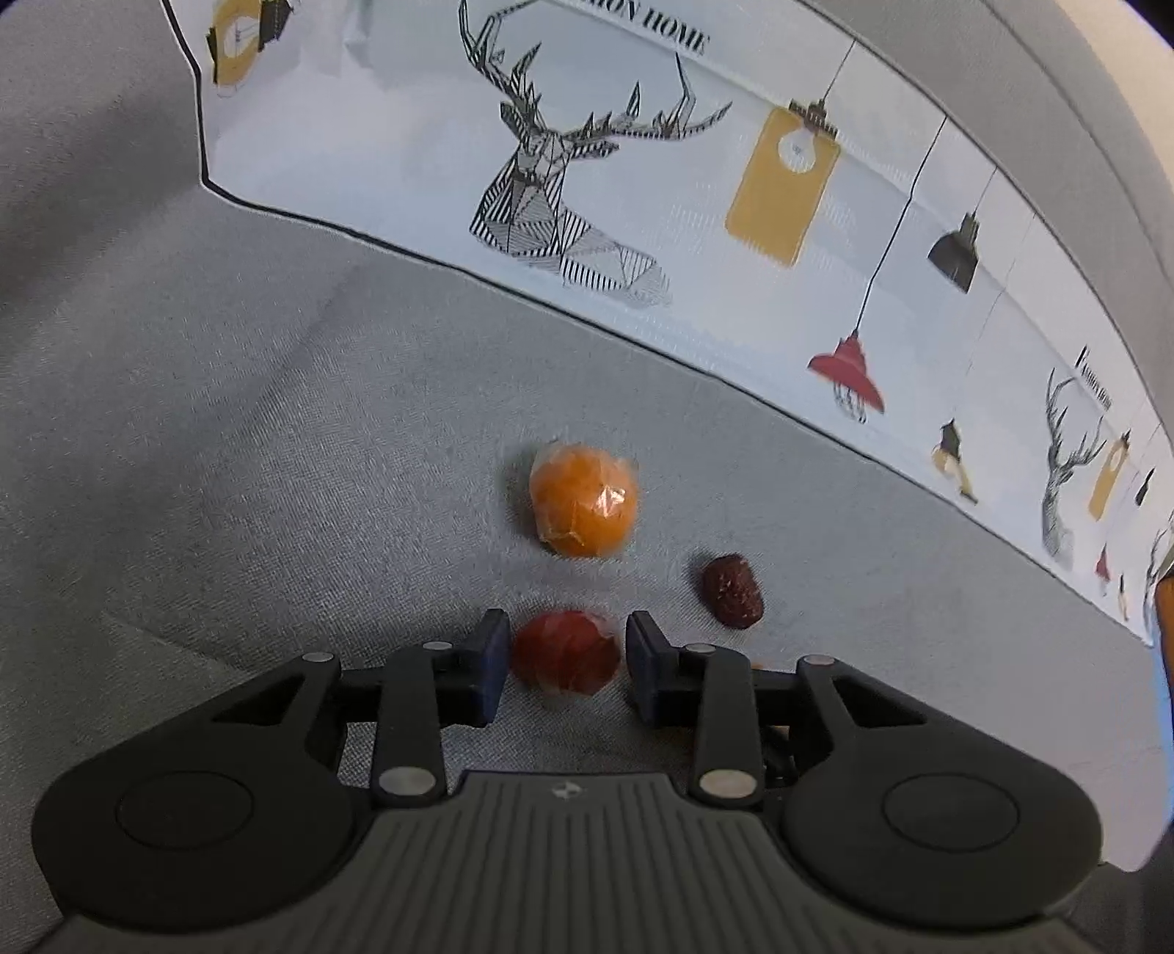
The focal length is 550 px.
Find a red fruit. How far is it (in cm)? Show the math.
Position in the image: (569, 650)
Endpoints: (562, 691), (570, 610)
Size in the image = sqrt((570 - 562)^2 + (691 - 610)^2) = 81 px
Physical size: about 2.5 cm
Depth = focal length * physical size / size in the image = 550 * 2.5 / 81 = 17.0 cm
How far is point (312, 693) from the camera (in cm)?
7.9
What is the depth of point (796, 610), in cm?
24.1
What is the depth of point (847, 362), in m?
0.360
